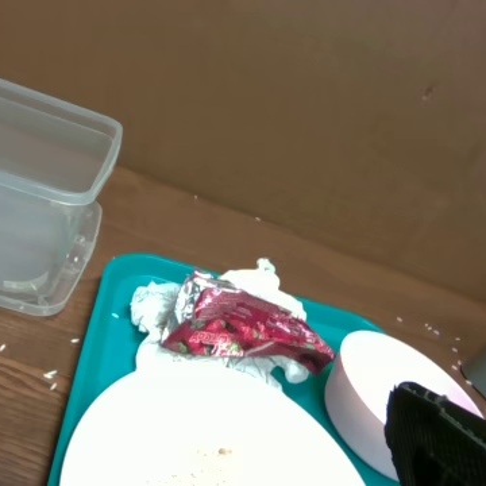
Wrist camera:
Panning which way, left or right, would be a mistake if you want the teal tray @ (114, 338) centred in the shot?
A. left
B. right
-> B
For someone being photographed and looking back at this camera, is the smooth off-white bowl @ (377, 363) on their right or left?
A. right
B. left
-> B
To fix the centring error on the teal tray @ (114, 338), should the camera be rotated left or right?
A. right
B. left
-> B
